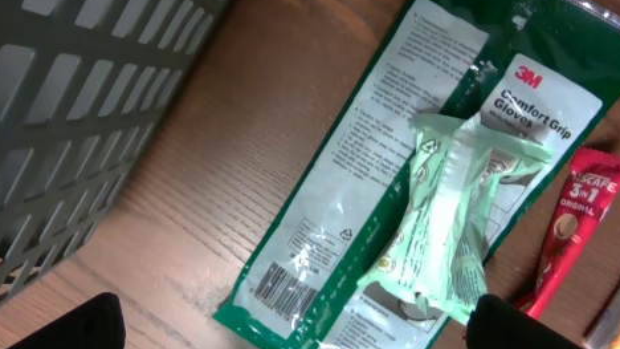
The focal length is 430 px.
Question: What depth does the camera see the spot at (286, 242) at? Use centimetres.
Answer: 29.2 centimetres

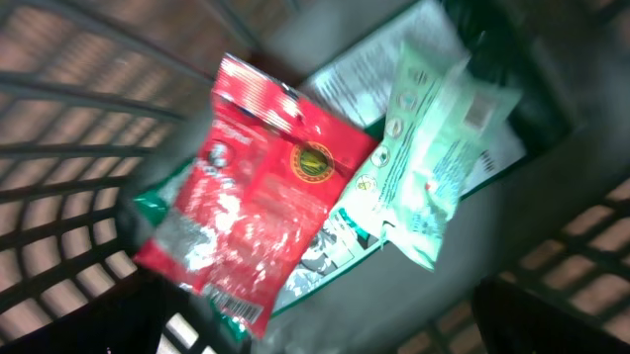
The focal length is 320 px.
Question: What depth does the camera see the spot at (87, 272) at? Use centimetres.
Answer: 21.1 centimetres

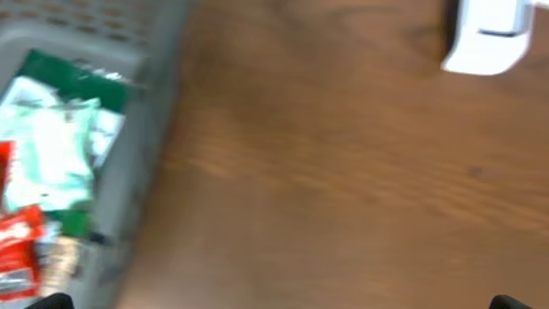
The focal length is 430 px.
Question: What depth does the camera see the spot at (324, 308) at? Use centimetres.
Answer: 49.7 centimetres

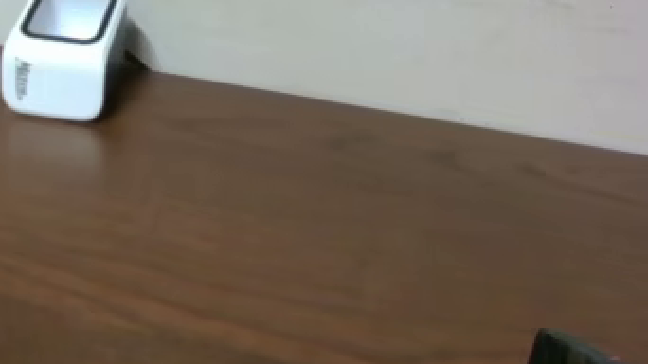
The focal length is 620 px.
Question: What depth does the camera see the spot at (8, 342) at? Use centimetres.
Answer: 28.7 centimetres

